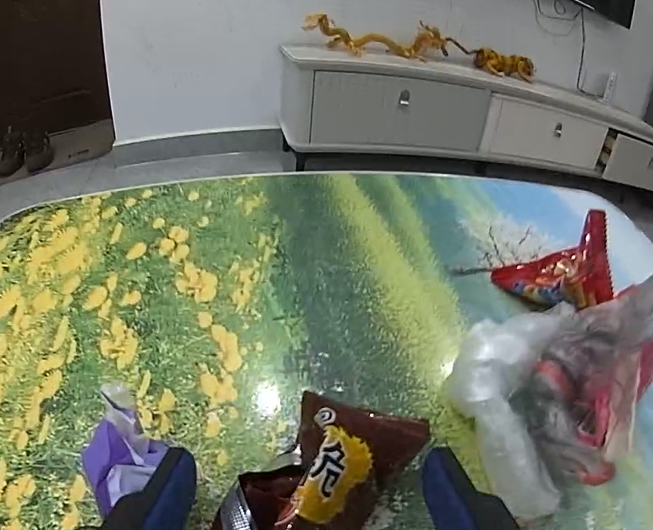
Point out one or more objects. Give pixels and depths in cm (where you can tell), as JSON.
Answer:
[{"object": "white TV cabinet", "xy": [453, 113], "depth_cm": 125.8}, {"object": "purple wrapper", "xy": [117, 464], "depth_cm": 10.5}, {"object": "red snack bag", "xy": [563, 278], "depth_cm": 20.0}, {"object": "brown door", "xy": [27, 3]}]

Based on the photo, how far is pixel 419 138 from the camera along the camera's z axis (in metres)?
1.294

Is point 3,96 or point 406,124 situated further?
point 3,96

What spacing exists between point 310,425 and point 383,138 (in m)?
1.248

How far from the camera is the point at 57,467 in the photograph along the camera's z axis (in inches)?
5.09

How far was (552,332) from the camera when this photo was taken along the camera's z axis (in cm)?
16.3

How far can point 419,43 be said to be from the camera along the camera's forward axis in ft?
4.152

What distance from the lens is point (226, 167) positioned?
1.401 m

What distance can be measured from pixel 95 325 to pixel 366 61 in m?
1.149

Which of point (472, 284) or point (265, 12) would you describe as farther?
point (265, 12)

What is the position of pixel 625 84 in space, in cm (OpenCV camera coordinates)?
(143.3, -96.0, 154.9)

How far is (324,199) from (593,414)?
22.0 cm

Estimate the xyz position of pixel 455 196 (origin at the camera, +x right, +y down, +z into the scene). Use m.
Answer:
(0.102, -0.057, 0.324)

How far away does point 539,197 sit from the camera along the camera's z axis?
0.349m

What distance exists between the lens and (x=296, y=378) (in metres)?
0.176

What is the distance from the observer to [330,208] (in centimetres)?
29.0

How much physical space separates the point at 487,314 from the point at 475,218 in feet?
0.341

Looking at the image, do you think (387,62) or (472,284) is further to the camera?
(387,62)
